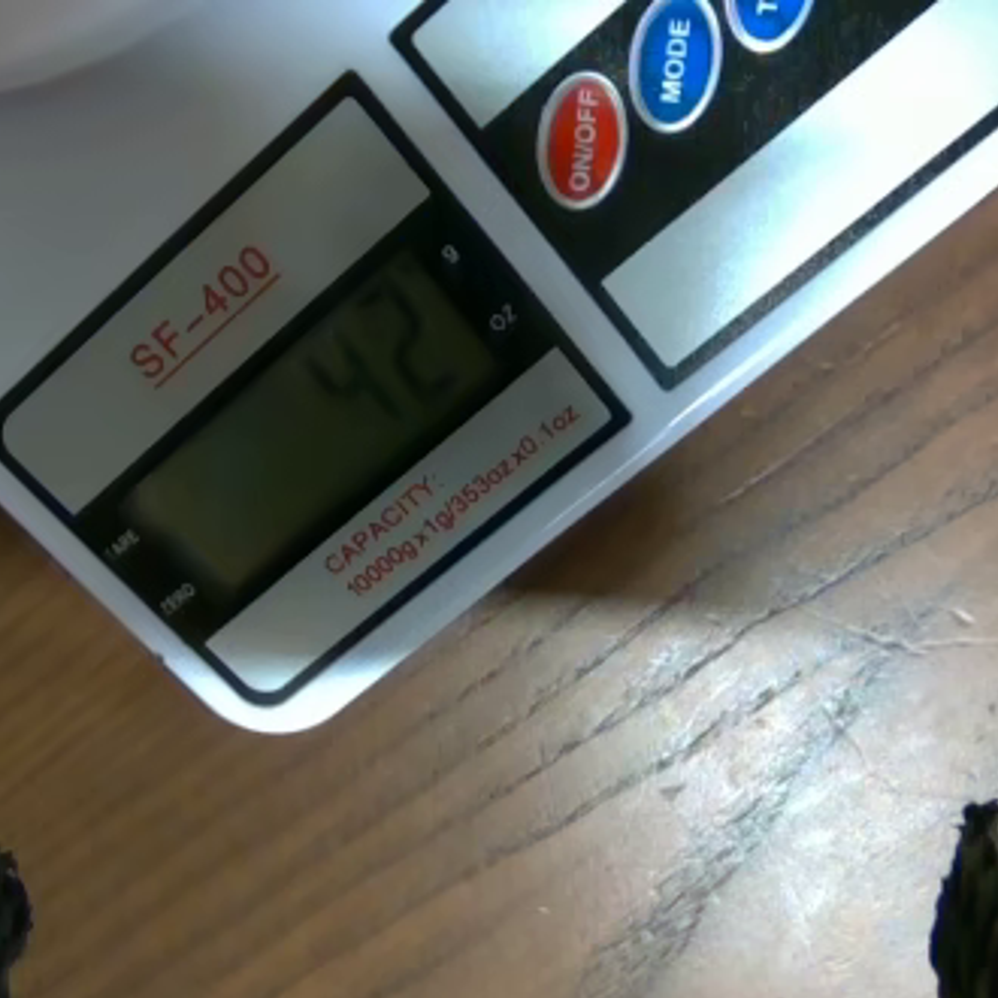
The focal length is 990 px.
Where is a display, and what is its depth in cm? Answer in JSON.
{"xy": [352, 403], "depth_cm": 12.9}
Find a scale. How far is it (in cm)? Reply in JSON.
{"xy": [300, 288], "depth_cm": 12.5}
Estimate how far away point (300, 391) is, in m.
0.13
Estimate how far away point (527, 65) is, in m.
0.12
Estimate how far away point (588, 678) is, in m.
0.16
